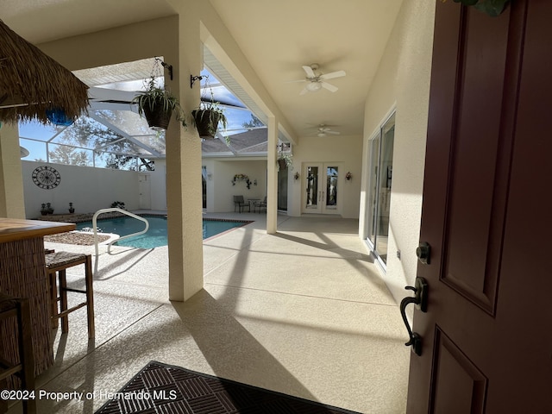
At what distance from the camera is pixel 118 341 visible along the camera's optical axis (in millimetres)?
1804

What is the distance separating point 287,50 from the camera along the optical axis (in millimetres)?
3535

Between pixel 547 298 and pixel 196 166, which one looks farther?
pixel 196 166

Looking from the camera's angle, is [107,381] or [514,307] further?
[107,381]

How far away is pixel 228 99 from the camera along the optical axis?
5766 millimetres

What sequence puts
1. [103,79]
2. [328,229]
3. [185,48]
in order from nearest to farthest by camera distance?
1. [185,48]
2. [103,79]
3. [328,229]

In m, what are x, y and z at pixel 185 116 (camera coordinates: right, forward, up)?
(-0.87, 2.33, 0.87)

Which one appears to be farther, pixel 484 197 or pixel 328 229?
pixel 328 229

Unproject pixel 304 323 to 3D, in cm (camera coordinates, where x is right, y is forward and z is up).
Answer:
(24, 208, -101)

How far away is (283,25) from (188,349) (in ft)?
11.8

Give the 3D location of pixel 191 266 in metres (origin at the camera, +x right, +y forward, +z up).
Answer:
(-0.89, 2.51, -0.62)

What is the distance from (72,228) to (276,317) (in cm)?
170

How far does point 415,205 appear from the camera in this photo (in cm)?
204

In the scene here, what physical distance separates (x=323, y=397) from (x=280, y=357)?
1.27 ft

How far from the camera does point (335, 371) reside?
156 cm

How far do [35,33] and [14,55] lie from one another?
194 centimetres

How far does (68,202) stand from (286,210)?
28.0ft

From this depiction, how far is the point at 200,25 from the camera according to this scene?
251 cm

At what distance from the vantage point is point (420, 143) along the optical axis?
1.95 meters

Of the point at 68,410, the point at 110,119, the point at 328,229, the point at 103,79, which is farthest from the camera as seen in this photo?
the point at 110,119

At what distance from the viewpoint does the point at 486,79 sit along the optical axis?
626 millimetres

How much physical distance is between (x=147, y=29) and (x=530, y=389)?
10.5ft

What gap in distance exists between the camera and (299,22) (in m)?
2.95
